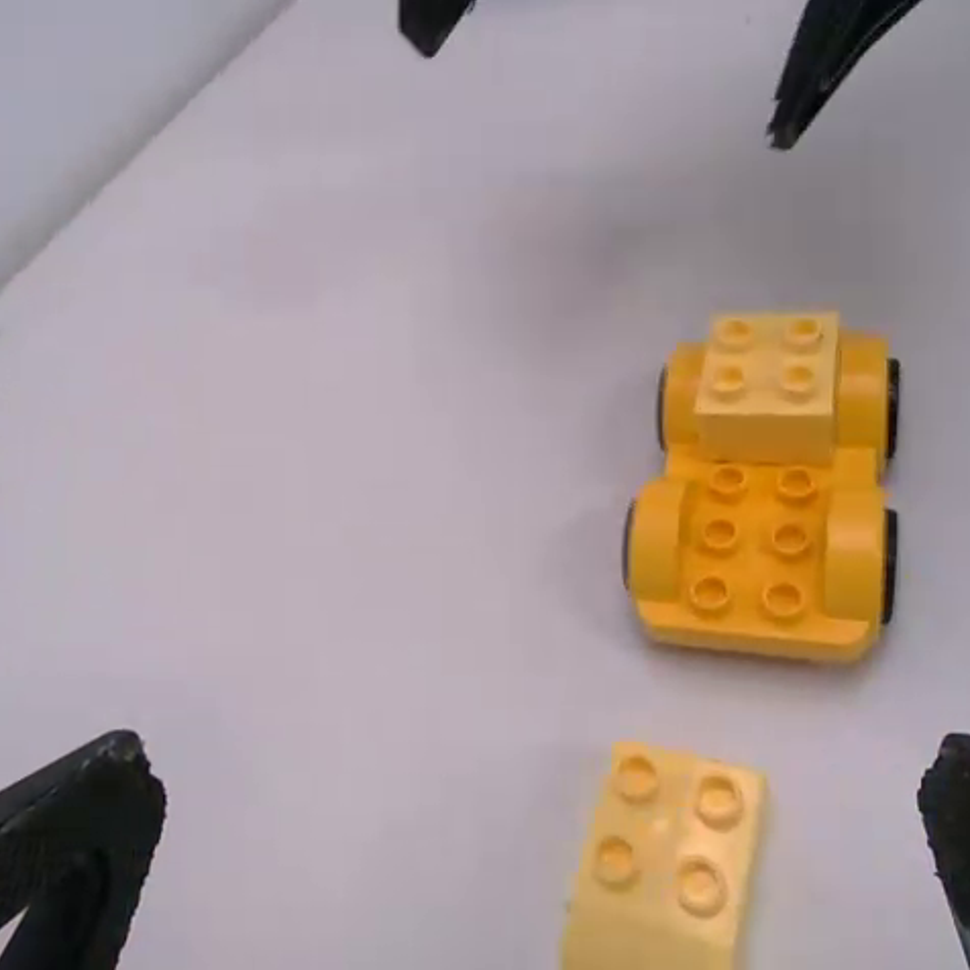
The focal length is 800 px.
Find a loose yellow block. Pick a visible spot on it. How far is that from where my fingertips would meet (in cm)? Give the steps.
Where the fingertips would meet: at (535, 777), depth: about 9.5 cm
Loose yellow block: at (661, 858), depth: about 15.2 cm
Ahead = object depth - fingertip depth = 15.2 - 9.5 = 5.7 cm
Right of the fingertips: about 2.4 cm
Down from the fingertips: about 3.7 cm
Straight-line distance = sqrt(ahead^2 + right^2 + down^2) = sqrt(5.7^2 + 2.4^2 + 3.7^2) = 7.2 cm
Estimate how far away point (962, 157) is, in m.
0.281
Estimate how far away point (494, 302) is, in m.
0.307
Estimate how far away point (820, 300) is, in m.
0.259
